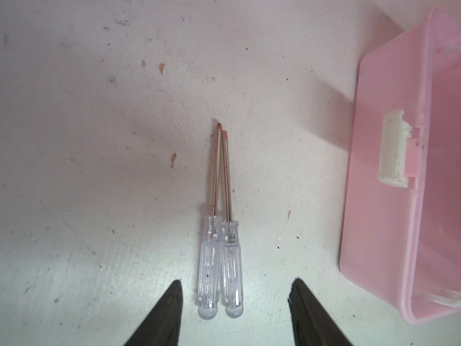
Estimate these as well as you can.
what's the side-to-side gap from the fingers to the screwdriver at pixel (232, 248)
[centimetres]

left 0.1 cm

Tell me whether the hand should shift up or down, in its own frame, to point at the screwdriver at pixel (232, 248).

down

